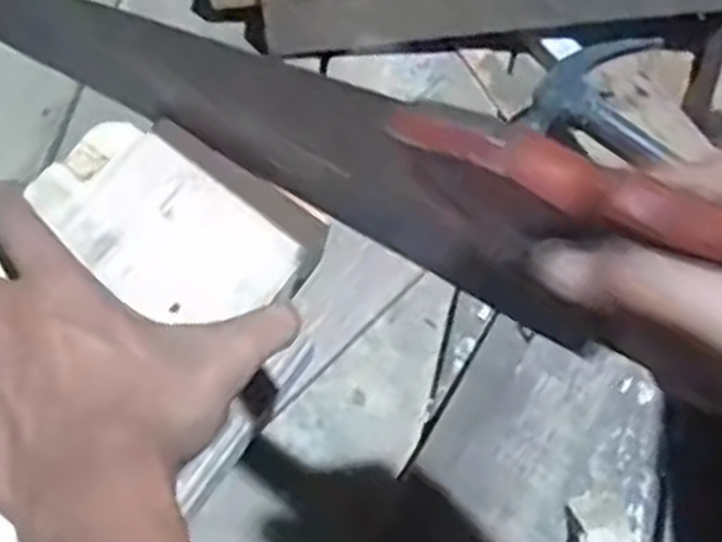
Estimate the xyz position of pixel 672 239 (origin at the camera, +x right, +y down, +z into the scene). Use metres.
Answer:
(0.095, -0.010, 0.290)

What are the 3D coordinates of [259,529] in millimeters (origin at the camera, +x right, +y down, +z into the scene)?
(-71, 182, 658)

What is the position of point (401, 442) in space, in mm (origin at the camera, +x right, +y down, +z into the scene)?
(29, 126, 690)

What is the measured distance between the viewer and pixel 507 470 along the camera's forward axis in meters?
0.66

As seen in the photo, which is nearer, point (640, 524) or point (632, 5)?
point (640, 524)

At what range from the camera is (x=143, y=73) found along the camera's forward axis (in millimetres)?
449

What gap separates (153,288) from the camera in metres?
0.43

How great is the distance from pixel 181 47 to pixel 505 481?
1.282ft

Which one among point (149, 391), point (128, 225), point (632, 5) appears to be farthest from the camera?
point (632, 5)

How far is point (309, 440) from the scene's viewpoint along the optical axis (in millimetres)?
682

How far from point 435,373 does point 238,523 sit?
0.18m

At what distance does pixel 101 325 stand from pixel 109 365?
0.066 feet

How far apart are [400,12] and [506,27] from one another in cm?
9.6

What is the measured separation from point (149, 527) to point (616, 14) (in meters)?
0.61

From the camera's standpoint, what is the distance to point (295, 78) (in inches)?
14.56

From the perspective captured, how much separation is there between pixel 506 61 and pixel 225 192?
43.4 centimetres

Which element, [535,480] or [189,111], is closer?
[189,111]

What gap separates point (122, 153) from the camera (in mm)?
464

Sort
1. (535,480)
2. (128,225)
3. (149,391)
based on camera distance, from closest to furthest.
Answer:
(149,391)
(128,225)
(535,480)

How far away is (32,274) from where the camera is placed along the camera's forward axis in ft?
1.29

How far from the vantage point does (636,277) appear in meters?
0.28

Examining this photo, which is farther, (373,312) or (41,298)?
(373,312)

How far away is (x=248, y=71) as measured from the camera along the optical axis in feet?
1.27
